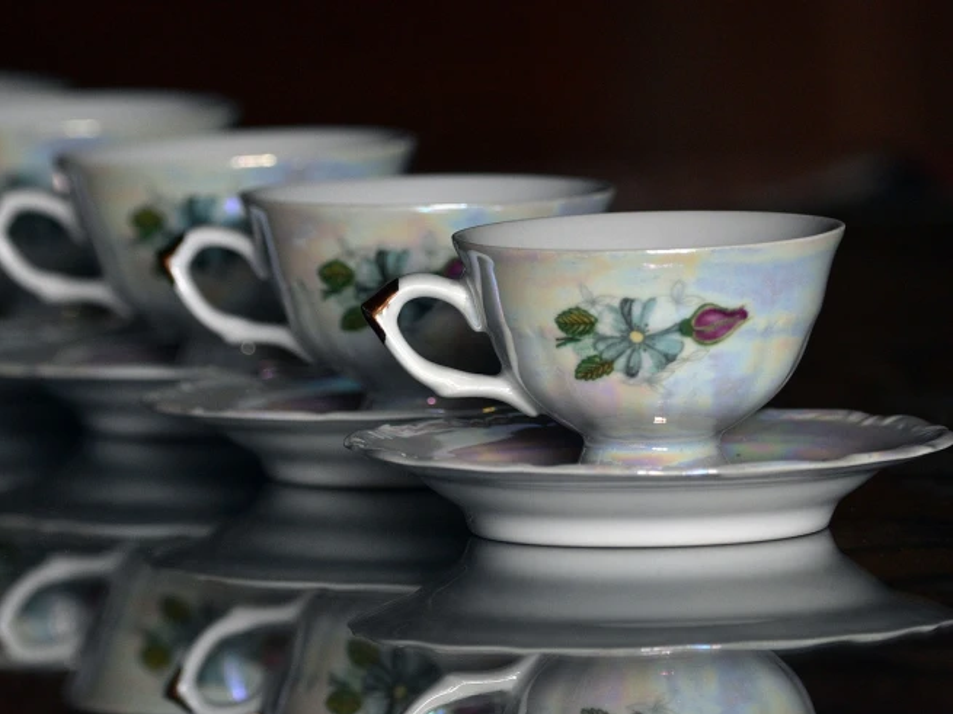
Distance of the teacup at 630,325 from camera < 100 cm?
Yes

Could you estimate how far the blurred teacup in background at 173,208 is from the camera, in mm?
Approx. 813 mm

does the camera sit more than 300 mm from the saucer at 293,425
Yes

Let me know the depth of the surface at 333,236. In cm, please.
Approx. 72.2 cm

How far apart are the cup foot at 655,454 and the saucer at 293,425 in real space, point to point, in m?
Approx. 0.094 m

